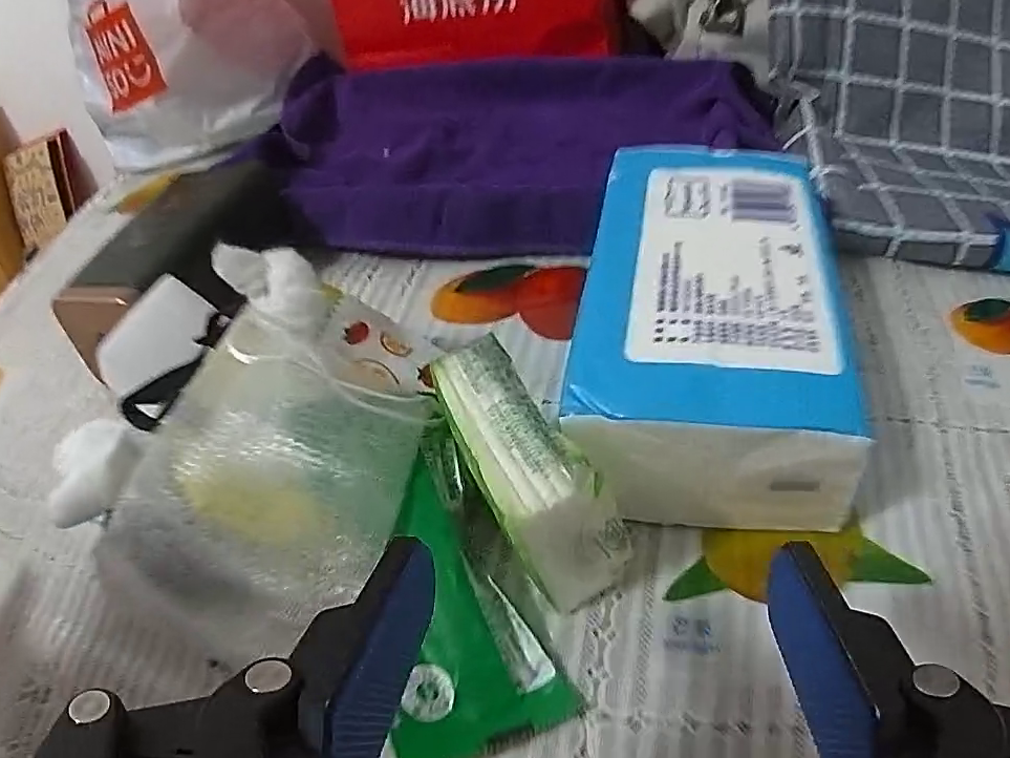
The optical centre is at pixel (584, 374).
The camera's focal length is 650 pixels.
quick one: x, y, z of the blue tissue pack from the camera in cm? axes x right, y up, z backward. 3.1, 0.2, -18.1
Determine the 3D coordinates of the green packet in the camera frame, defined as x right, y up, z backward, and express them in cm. -3.3, -8.6, -16.8
